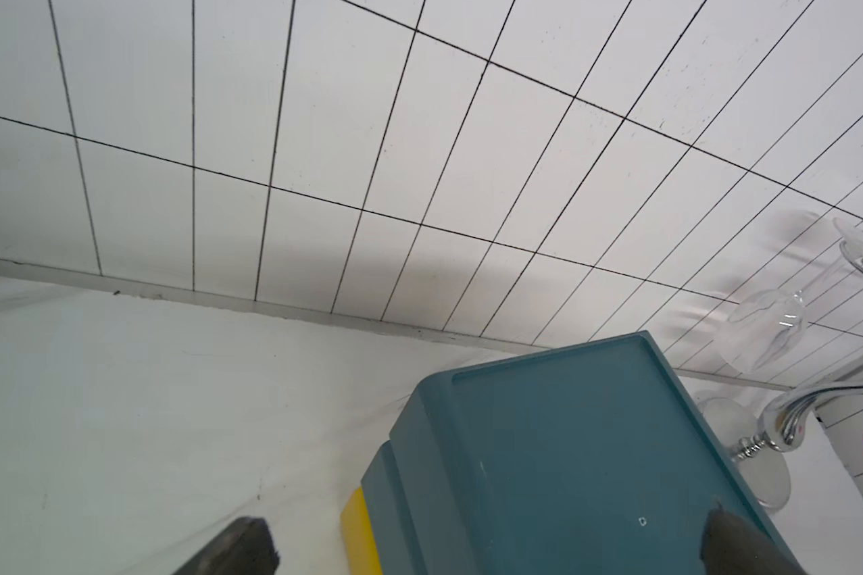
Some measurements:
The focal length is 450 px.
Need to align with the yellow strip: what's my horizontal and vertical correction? The in-plane displacement between the gripper axis and the yellow strip amounts to 3.2 inches to the left and 9.0 inches down.
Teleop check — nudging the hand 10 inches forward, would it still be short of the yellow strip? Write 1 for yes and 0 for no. 0
